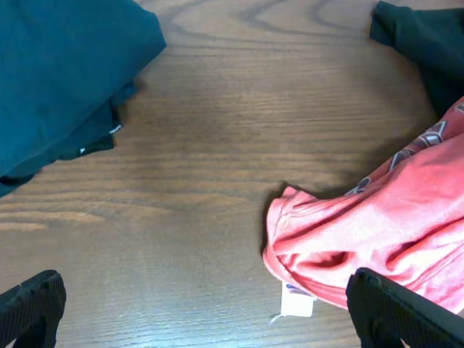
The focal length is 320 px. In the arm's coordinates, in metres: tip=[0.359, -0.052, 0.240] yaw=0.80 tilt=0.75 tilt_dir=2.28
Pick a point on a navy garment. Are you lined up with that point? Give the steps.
Navy garment: pixel (16, 68)
Spot straight below the gripper: (184, 271)
Error right in the image ≈ -0.157 m
Error up in the image ≈ 0.172 m
Image right, in the arm's axes = (cos(yaw), sin(yaw)) = (cos(0.80), sin(0.80)) = (0.697, 0.717)
Image up, in the arm's axes = (-sin(yaw), cos(yaw)) = (-0.717, 0.697)
Move = error right * image right + error up * image up = -0.157 * (0.697, 0.717) + 0.172 * (-0.717, 0.697) = (-0.233, 0.007) m
Target = tip + move = (0.359, -0.052) + (-0.233, 0.007) = (0.126, -0.045) m
Distance to move = sqrt((-0.233)^2 + 0.007^2) = 0.233 m
Lined up (within 0.02 m)? 0.233 >= 0.02, so no
